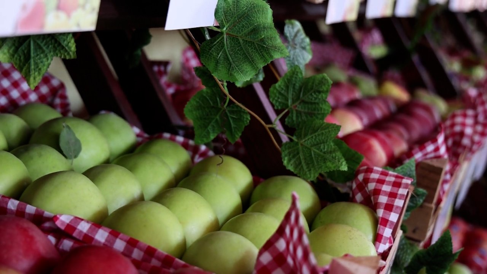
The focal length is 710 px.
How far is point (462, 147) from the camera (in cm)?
128.9
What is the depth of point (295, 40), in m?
0.97
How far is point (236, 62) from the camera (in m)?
0.75
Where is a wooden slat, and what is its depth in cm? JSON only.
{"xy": [97, 80], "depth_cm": 96.7}
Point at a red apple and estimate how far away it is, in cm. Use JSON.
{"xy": [347, 121], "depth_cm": 129.7}
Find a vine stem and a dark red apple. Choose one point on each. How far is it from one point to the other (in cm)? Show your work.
Vine stem: at (237, 102), depth ≈ 82.7 cm
Dark red apple: at (94, 262), depth ≈ 60.2 cm
Difference in the image plane ≈ 18.8 cm
Depth difference = 82.7 - 60.2 = 22.5 cm
Distance = sqrt(difference in the image plane^2 + depth difference^2) = sqrt(18.8^2 + 22.5^2) = 29.3 cm
